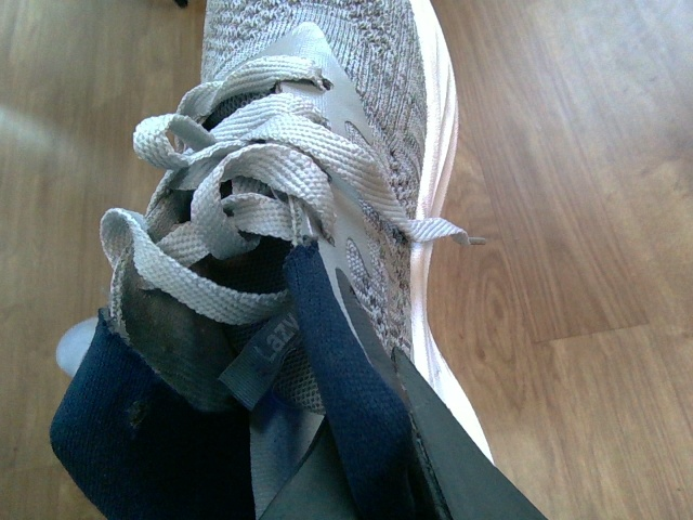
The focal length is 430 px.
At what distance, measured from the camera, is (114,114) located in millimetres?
839

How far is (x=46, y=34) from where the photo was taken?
3.291 feet

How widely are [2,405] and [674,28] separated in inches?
44.31

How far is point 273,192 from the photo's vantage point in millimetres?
86

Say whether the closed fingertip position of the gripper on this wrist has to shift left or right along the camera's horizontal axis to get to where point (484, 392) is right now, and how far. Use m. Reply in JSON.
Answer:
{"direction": "right", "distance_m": 0.140}

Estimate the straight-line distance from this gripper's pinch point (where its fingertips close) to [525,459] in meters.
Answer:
0.414

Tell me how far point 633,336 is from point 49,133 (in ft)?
3.569

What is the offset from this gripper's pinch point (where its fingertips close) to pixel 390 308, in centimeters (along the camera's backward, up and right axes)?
(-1.1, 1.1, 0.3)

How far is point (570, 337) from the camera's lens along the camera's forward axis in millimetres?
453

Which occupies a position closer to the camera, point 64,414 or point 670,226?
point 64,414

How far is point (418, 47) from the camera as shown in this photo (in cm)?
14.4

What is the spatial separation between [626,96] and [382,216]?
527mm

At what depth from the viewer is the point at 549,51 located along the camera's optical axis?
1.787 feet

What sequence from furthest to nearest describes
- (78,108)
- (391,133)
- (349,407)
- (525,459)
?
(78,108)
(525,459)
(391,133)
(349,407)

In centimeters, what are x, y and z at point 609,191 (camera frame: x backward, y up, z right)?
(-47.9, 8.3, 29.3)

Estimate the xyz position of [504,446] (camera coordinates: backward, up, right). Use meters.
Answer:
(-0.443, -0.188, 0.162)

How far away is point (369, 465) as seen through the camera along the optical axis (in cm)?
6.1

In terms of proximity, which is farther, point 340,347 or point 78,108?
point 78,108

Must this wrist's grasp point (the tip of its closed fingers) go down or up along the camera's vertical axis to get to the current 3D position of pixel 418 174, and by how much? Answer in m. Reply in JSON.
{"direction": "up", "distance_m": 0.052}

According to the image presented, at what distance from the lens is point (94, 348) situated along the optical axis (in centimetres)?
9.3

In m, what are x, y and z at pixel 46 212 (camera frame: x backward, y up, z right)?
(-0.840, 0.103, -0.591)

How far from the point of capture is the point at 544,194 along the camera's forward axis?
50.1cm

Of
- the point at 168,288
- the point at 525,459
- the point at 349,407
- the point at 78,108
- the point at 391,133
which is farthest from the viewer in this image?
the point at 78,108

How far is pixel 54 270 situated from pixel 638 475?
0.917 metres

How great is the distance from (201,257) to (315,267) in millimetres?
29

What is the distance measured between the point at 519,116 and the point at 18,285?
0.907 meters

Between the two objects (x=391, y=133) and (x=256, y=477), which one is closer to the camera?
(x=256, y=477)
